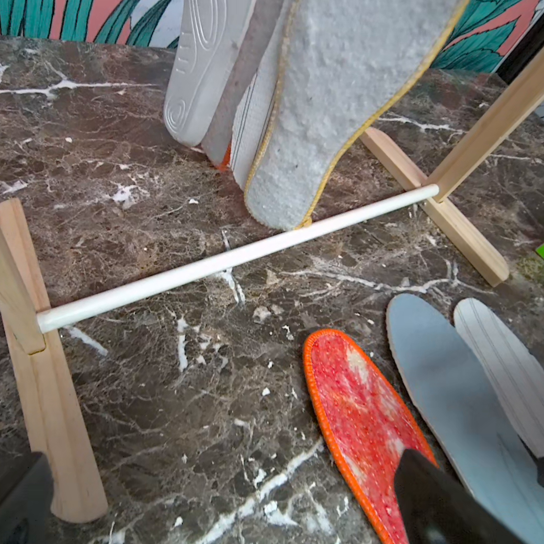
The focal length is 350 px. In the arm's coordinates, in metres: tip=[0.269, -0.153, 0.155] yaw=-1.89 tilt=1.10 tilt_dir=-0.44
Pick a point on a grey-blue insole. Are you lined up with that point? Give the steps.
Grey-blue insole: at (453, 395)
Where the gripper would land if lowered straight down: (166, 506)
Error right in the picture ≈ 0.226 m
Error up in the picture ≈ 0.072 m
Picture right, in the arm's axes = (cos(yaw), sin(yaw)) = (cos(-1.89), sin(-1.89)) = (-0.314, -0.949)
Picture up, in the arm's axes = (-sin(yaw), cos(yaw)) = (0.949, -0.314)
Move = error right × picture right + error up × picture up = 0.226 × (-0.314, -0.949) + 0.072 × (0.949, -0.314) = (-0.003, -0.237) m
New position = tip + move = (0.269, -0.153) + (-0.003, -0.237) = (0.266, -0.390) m
Distance to move = √((-0.003)² + (-0.237)²) = 0.237 m
Lined up (within 0.02 m)? 0.237 ≥ 0.02, so no
